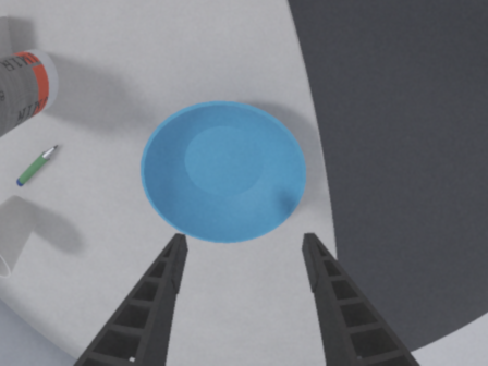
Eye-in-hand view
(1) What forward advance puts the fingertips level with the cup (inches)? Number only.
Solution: 1.5
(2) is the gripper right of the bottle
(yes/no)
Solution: Yes.
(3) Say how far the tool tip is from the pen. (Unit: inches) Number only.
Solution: 9.4
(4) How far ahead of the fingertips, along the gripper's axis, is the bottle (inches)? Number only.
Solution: 1.2
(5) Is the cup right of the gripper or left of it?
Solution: left
